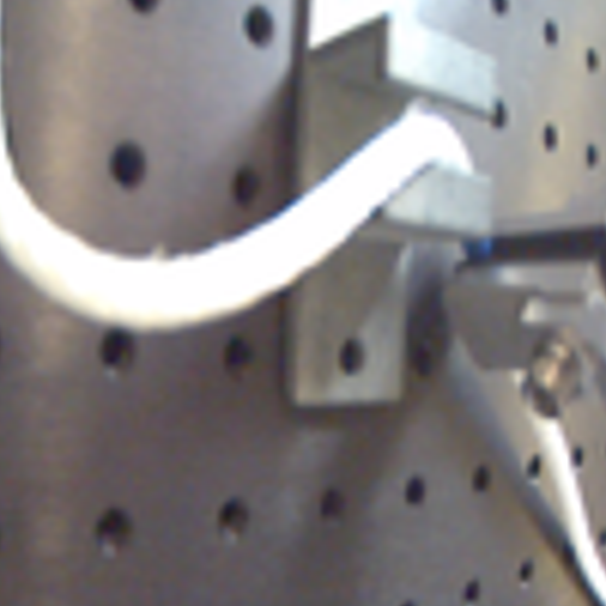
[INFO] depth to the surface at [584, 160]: 0.19 m
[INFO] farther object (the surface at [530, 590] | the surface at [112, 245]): The surface at [530, 590]
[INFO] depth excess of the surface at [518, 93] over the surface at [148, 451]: 0.05 m
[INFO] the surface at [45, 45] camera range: 0.10 m
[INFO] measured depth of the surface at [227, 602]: 0.12 m
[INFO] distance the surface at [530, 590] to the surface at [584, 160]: 0.10 m
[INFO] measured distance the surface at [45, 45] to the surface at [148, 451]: 0.06 m
